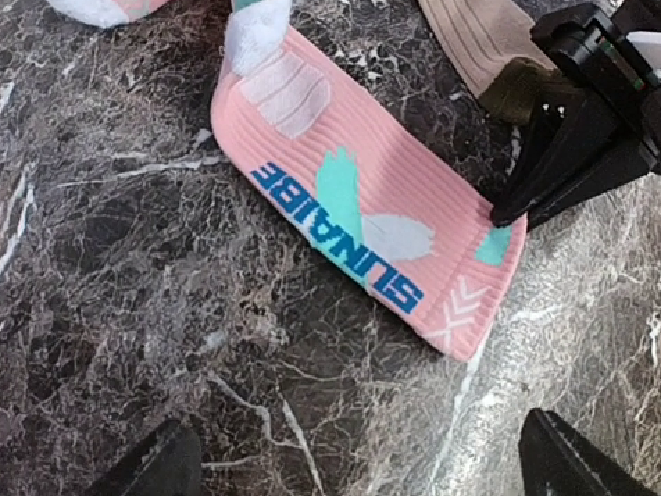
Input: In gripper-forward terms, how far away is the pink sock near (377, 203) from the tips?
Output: Approximately 14.3 centimetres.
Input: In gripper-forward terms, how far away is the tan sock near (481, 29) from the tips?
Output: Approximately 24.0 centimetres.
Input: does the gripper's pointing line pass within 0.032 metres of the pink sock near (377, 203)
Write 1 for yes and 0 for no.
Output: 1
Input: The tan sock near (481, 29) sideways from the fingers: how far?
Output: Right by 7.9 centimetres.
